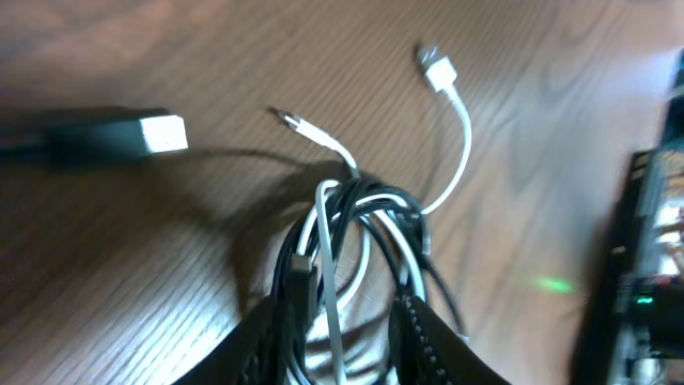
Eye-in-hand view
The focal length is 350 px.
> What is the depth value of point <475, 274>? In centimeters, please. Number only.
23.2
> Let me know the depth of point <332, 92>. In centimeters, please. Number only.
17.2
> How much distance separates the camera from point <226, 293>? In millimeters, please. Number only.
138
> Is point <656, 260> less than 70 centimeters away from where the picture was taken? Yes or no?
yes
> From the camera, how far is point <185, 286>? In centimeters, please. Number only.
12.9
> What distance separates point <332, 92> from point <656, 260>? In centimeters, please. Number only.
38.8
